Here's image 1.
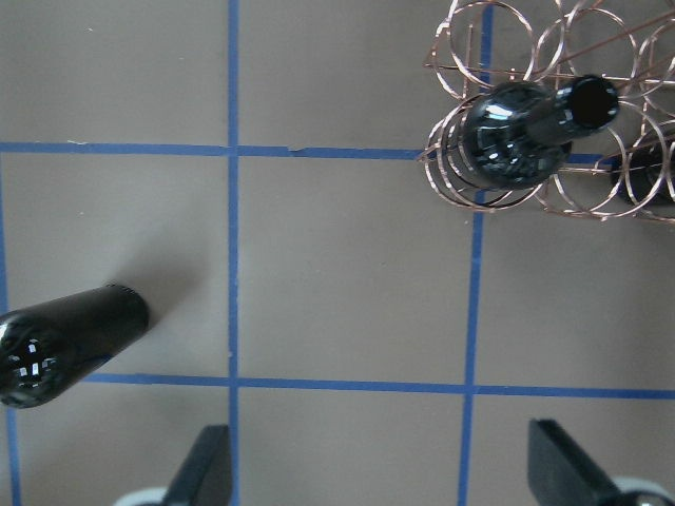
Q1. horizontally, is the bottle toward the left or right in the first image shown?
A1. Left

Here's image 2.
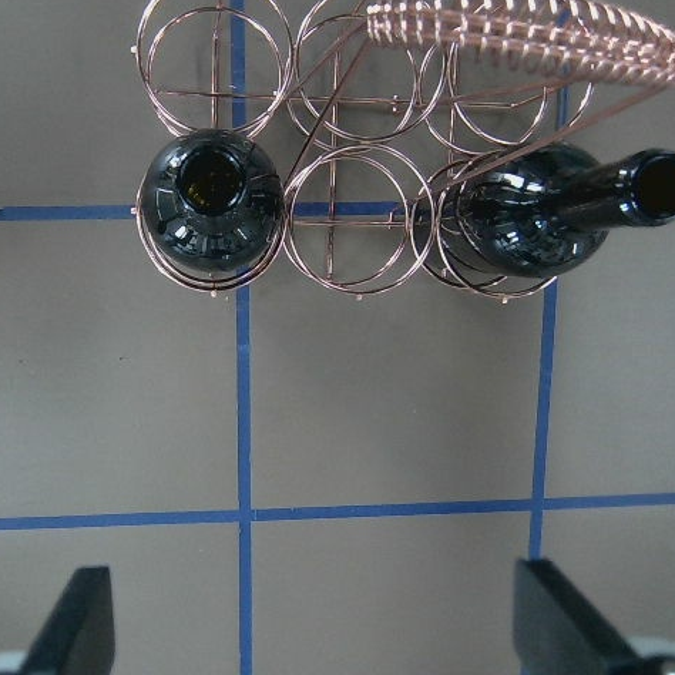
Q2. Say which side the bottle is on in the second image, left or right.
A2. Left

